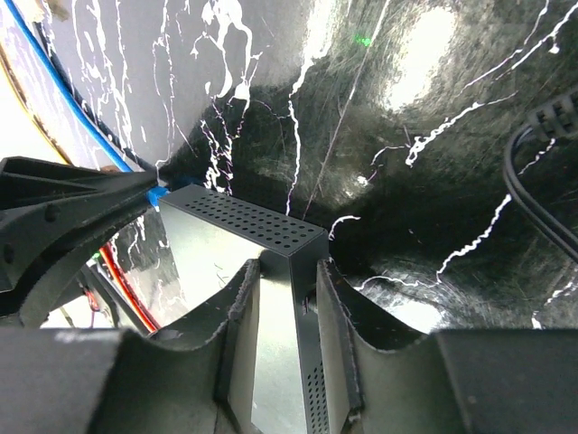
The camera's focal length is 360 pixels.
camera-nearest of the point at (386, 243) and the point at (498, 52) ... point at (498, 52)
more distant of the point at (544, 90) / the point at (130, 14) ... point at (130, 14)
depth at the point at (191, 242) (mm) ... 186
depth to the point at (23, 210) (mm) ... 150
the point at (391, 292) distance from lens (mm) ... 140
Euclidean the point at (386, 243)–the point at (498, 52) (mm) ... 70
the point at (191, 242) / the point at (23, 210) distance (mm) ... 74
